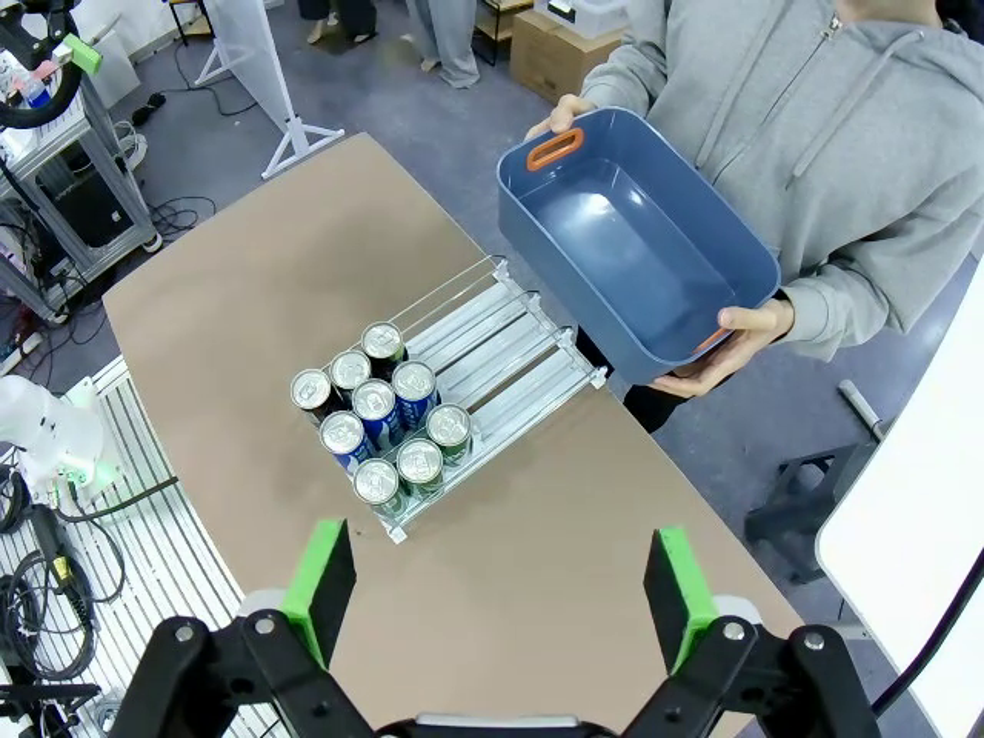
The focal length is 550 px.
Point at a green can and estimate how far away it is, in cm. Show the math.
Location: (418, 460)
Endpoints: (397, 468), (442, 468)
Span in pixels = 442 - 397 = 45 px
Physical span ≈ 5.0 cm
Distance = focal length × physical span / span in pixels = 550 × 5.0 / 45 = 61.1 cm
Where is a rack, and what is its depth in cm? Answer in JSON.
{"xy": [503, 362], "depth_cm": 80.9}
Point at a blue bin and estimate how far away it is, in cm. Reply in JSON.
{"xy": [637, 245], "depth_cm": 61.7}
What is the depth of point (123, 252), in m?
1.684
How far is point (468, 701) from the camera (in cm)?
63.7
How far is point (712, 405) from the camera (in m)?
1.799
